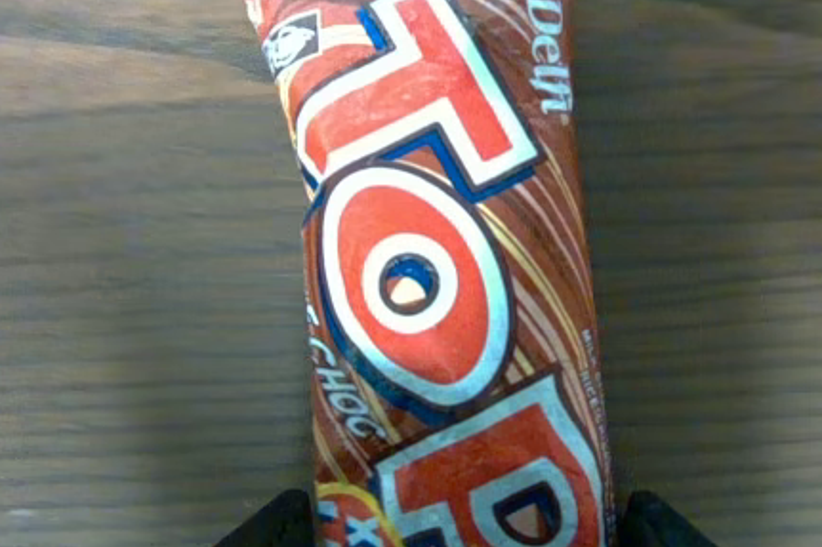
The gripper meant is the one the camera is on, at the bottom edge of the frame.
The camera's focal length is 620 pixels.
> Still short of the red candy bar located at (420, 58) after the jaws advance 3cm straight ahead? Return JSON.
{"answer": false}
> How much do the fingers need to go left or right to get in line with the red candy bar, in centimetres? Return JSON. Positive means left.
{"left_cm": 0.4}
